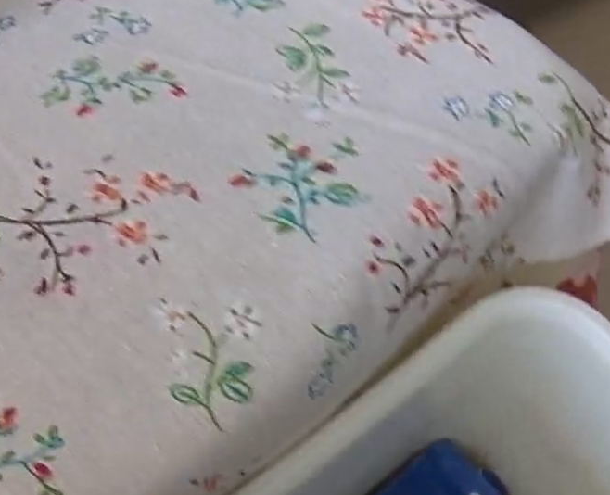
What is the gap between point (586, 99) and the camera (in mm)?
232

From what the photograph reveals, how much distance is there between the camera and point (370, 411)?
0.205 meters

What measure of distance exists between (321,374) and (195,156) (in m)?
0.079

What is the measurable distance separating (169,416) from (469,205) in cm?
11.6

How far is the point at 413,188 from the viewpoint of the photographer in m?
0.199

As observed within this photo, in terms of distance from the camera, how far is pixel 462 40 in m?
0.232

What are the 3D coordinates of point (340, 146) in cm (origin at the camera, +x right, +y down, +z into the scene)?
(1.2, -3.3, 20.4)

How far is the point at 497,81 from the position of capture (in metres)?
0.224

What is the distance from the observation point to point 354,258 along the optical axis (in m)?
0.188

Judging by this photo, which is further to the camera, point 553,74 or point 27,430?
point 553,74

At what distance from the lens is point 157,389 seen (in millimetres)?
163

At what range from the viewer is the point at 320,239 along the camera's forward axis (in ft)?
0.618

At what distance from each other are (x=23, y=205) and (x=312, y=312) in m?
0.097

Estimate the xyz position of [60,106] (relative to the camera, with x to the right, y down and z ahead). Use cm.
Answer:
(-8.4, -5.2, 20.6)

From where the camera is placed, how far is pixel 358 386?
201 millimetres

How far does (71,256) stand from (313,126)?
89mm

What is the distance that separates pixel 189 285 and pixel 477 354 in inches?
4.73

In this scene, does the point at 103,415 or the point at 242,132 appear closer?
the point at 103,415

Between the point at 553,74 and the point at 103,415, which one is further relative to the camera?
the point at 553,74

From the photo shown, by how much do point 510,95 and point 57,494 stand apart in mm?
203

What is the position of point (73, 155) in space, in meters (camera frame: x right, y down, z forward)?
(-0.075, -0.032, 0.195)
